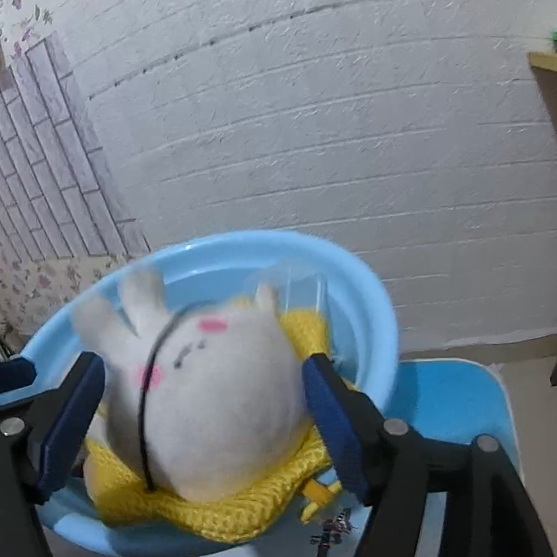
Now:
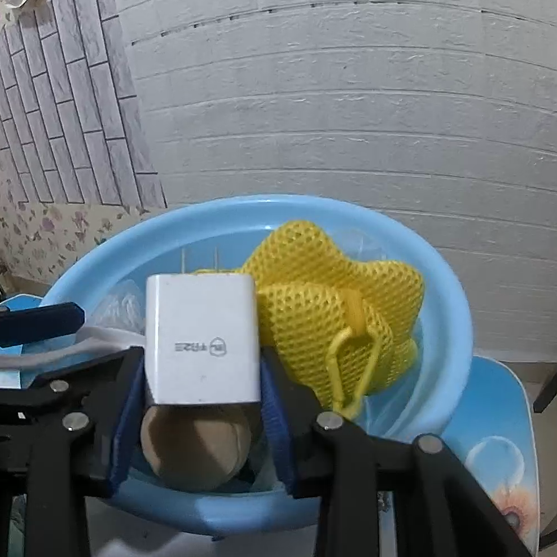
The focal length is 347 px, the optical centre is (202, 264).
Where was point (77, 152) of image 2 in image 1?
[58, 209]
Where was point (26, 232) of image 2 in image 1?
[25, 291]
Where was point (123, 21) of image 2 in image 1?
[78, 77]
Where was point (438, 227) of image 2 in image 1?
[418, 224]
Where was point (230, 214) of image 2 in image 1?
[181, 260]
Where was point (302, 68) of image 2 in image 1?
[253, 93]
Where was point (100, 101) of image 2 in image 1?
[70, 158]
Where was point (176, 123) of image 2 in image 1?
[145, 168]
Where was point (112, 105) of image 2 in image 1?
[82, 160]
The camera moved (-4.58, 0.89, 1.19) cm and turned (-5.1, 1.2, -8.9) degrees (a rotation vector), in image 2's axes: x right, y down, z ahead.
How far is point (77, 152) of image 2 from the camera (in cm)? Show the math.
Same point in image 1: (58, 209)
Lens distortion: too large to triangulate
Depth by eye ≈ 86.4 cm
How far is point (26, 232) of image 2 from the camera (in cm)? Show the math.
Same point in image 1: (25, 291)
Lens distortion: too large to triangulate
Depth by eye ≈ 121.8 cm
